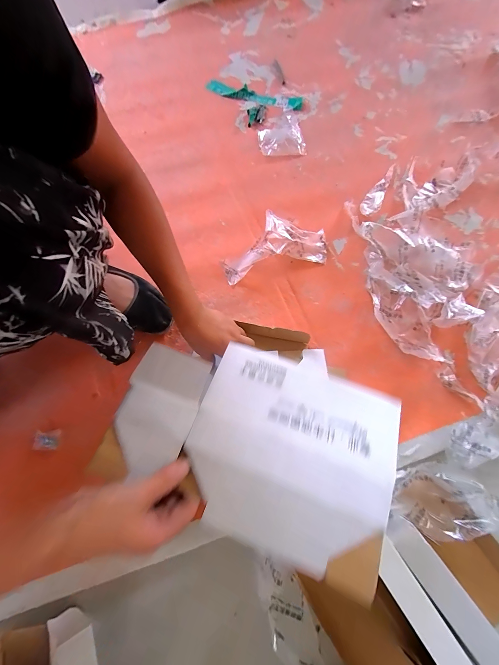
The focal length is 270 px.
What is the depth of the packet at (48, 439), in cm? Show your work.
Opposite edges: (33, 440), (60, 440)
Actual size: about 4.7 cm
Apparent size = 60 - 33 = 27 px
Distance from the camera = focal length * actual size / apparent size = 270 * 4.7 / 27 = 47.0 cm
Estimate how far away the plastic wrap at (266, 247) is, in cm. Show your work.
Opposite edges: (223, 264), (325, 239)
Actual size: about 21.5 cm
Apparent size = sqrt((325 - 223)^2 + (264 - 239)^2) = 105 px
Distance from the camera = focal length * actual size / apparent size = 270 * 21.5 / 105 = 55.3 cm
